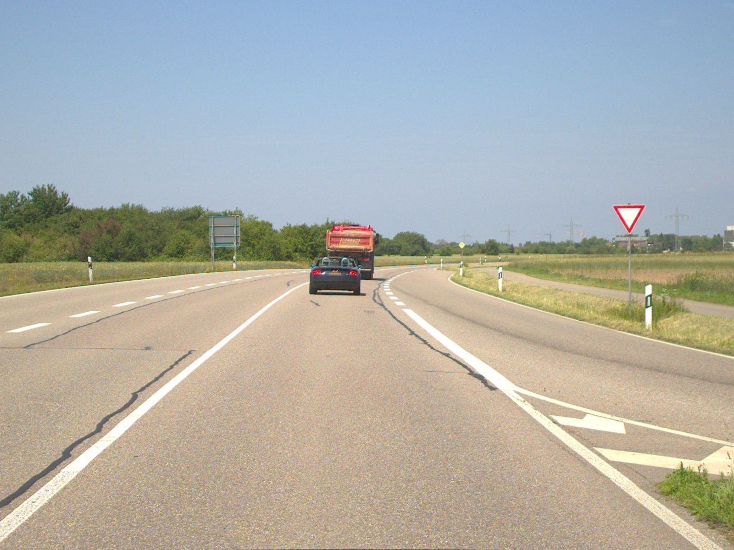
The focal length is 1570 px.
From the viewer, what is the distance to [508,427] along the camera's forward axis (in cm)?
1361

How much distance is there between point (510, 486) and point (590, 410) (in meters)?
5.05

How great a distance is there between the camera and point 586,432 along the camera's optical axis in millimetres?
13291

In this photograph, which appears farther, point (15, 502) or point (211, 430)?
point (211, 430)

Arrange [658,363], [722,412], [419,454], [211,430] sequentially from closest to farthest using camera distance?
[419,454] < [211,430] < [722,412] < [658,363]

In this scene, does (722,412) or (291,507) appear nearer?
(291,507)

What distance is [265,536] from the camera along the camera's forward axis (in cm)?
838

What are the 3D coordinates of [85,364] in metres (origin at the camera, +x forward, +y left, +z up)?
(19.60, 3.51, -1.11)

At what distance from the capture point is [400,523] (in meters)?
8.88

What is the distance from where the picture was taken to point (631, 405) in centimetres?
1583

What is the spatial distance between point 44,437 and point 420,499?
12.7ft

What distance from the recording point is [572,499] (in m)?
9.71

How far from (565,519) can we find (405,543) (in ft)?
4.01

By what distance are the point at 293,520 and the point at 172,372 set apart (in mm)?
9858

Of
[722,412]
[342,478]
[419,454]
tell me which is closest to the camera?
[342,478]

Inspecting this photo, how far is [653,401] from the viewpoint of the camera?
16.6 metres

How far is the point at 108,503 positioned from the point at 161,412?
4936 millimetres

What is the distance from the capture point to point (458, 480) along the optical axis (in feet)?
34.2

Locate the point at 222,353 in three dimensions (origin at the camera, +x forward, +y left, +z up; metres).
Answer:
(22.33, 2.06, -1.11)

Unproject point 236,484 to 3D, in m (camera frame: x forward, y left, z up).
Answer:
(10.12, 0.84, -1.34)

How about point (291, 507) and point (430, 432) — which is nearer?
point (291, 507)

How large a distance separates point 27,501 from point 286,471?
2030 mm

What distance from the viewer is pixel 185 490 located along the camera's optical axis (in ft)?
32.2
